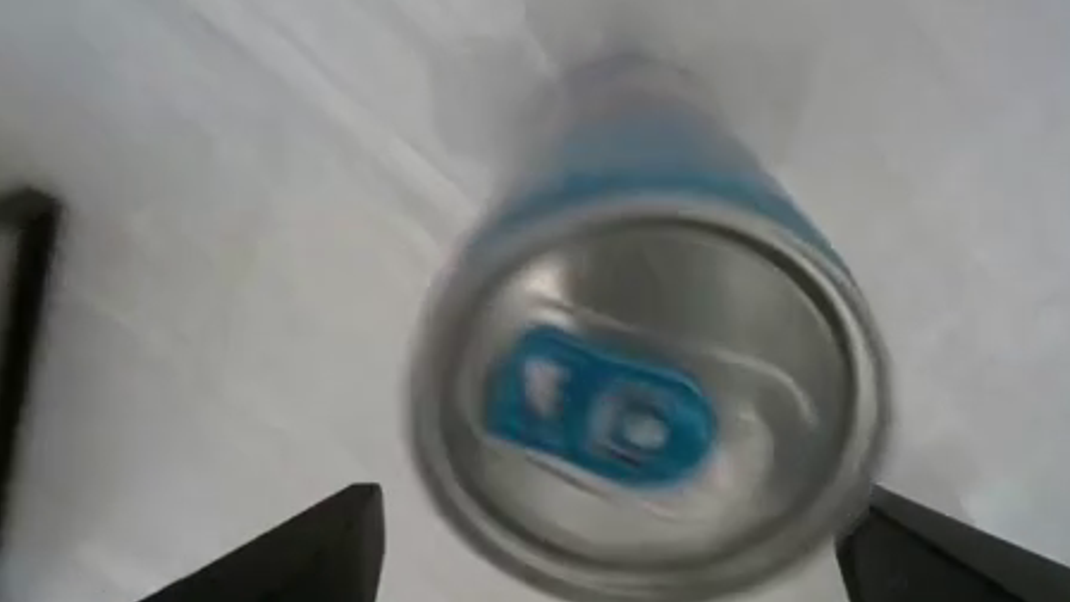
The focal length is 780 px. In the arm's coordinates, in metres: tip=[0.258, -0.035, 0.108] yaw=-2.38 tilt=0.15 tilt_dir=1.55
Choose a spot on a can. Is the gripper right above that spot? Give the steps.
Can: pixel (650, 412)
Where the gripper would land: (603, 514)
Error right in the image ≈ 0.004 m
Error up in the image ≈ 0.025 m
Image right, in the arm's axes = (cos(yaw), sin(yaw)) = (cos(-2.38), sin(-2.38)) = (-0.724, -0.690)
Image up, in the arm's axes = (-sin(yaw), cos(yaw)) = (0.690, -0.724)
Move = error right × image right + error up × image up = 0.004 × (-0.724, -0.690) + 0.025 × (0.690, -0.724) = (0.014, -0.021) m
Target = tip + move = (0.258, -0.035) + (0.014, -0.021) = (0.272, -0.056) m
Distance to move = √(0.014² + (-0.021)²) = 0.025 m
Lined up (within 0.02 m)? 0.025 ≥ 0.02, so no
